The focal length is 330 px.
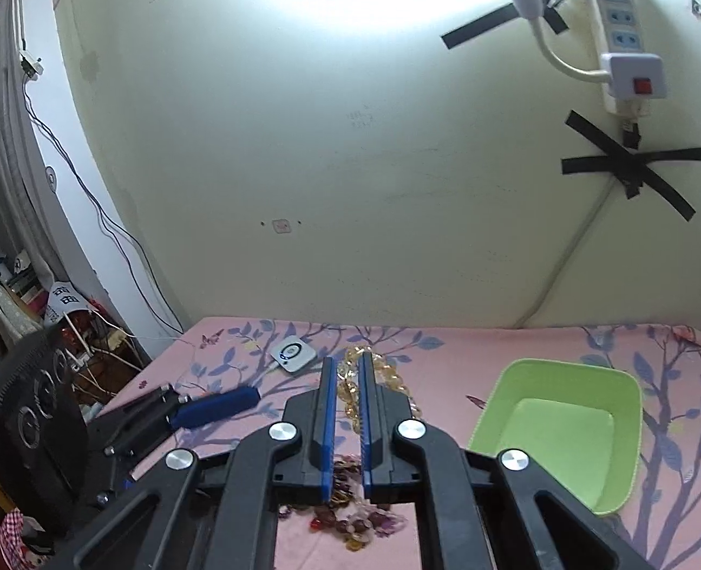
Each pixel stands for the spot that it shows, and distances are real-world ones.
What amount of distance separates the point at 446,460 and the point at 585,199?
0.38 meters

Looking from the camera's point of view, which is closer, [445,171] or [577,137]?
[577,137]

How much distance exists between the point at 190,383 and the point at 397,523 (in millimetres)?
485

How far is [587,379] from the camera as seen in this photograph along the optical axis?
11.73 inches

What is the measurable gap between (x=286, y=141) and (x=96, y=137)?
0.63m

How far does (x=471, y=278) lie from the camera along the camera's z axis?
0.44m

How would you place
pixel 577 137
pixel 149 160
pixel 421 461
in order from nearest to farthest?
pixel 421 461
pixel 577 137
pixel 149 160

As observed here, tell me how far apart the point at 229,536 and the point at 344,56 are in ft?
1.41

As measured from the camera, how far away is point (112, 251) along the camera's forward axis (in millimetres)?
744

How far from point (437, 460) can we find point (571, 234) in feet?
1.26

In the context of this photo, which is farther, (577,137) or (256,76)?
(256,76)

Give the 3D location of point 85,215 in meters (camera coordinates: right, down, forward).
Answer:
(-0.705, -0.185, 0.663)

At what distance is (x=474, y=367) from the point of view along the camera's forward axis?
433mm

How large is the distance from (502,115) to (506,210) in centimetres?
11.6

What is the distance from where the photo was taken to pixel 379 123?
1.207ft

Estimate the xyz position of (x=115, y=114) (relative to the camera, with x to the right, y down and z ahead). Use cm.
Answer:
(-53.5, -38.9, 54.3)

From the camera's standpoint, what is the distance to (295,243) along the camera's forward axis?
54.2cm

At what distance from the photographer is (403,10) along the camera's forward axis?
272 millimetres

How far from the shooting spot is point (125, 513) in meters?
0.04

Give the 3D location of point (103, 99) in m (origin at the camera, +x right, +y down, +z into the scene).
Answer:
(-0.586, -0.441, 0.533)

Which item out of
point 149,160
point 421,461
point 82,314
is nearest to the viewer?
point 421,461

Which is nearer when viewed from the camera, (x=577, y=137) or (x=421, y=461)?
(x=421, y=461)

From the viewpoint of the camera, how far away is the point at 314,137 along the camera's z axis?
1.359ft
